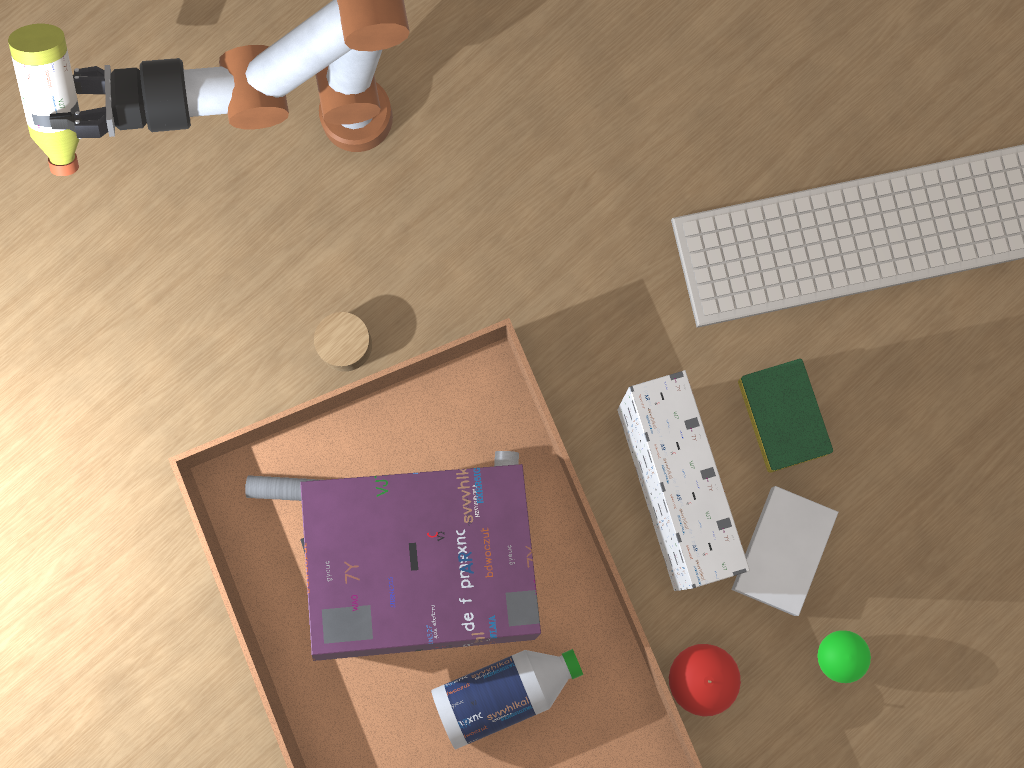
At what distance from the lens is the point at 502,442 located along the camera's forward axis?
5.396 ft

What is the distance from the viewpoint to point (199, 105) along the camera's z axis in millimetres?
1509

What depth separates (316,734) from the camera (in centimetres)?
159.4

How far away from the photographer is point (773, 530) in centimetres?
160.4

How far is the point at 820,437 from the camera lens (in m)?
1.619

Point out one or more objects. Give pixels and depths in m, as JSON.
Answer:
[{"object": "keyboard", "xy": [853, 236], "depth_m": 1.670}]

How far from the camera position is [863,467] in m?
1.643

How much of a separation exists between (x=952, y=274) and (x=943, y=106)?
0.665 ft

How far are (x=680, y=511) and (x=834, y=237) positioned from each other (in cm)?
41.2

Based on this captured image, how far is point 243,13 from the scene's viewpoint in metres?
1.728

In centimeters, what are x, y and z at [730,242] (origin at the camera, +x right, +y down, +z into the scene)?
(25.1, -16.2, 166.6)

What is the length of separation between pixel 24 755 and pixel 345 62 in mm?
830

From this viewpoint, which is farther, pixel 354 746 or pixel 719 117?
pixel 719 117

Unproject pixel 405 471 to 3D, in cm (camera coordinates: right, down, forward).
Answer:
(-12.0, 9.9, 164.0)

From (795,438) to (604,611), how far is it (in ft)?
0.942

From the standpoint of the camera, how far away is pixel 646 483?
1.581 metres
